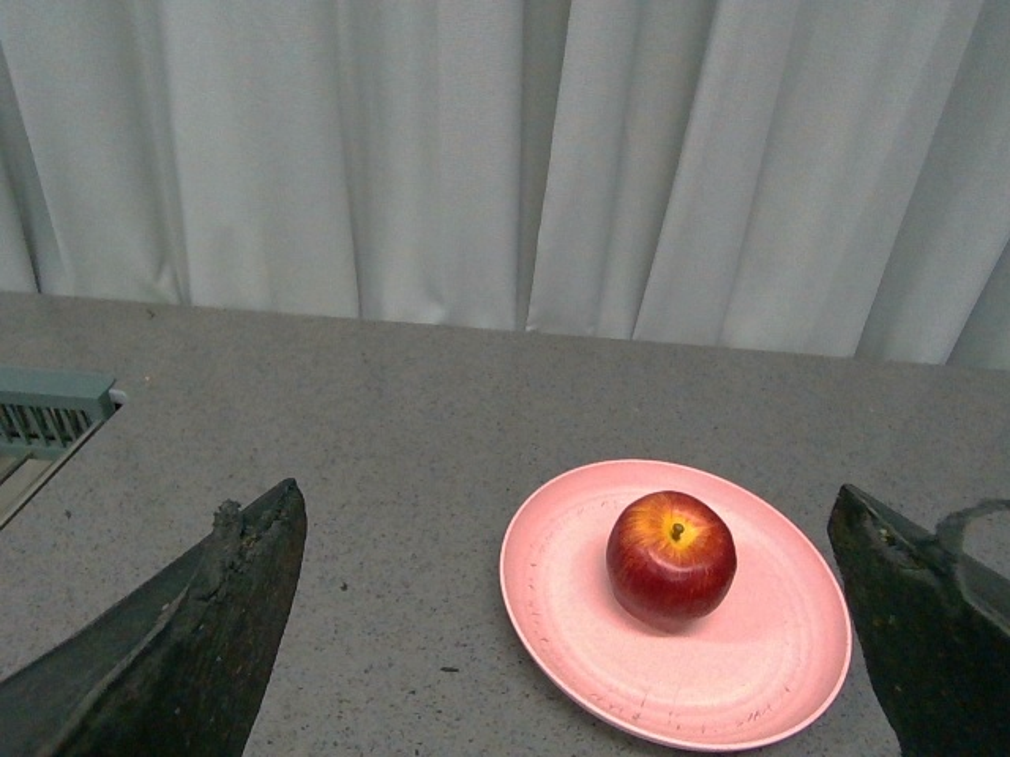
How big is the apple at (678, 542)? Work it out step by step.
Actual size ≈ 8.4 cm
Endpoints: (640, 618), (700, 500)
Apparent size = √((700 - 640)² + (618 - 500)²) = 132 px
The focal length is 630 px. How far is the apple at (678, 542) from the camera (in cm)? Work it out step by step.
Depth = focal length × actual size / apparent size = 630 × 8.4 / 132 = 40.1 cm
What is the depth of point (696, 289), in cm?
70.5
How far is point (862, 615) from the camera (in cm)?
9.1
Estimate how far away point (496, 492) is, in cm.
51.5
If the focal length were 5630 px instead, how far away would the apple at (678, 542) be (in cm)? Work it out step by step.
Depth = focal length × actual size / apparent size = 5630 × 8.4 / 132 = 358.3 cm
